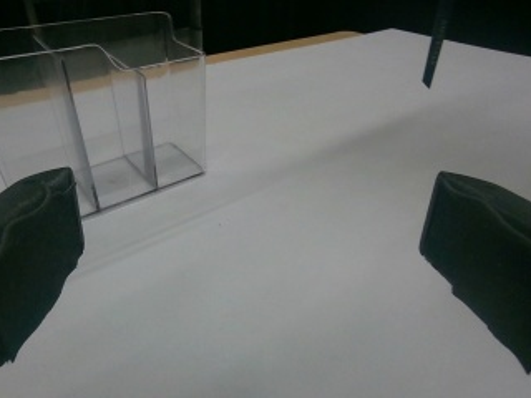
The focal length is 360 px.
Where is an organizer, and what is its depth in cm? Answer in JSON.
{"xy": [85, 87], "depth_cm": 19.1}
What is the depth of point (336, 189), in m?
0.26
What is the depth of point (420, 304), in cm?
18.0
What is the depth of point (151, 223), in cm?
22.6
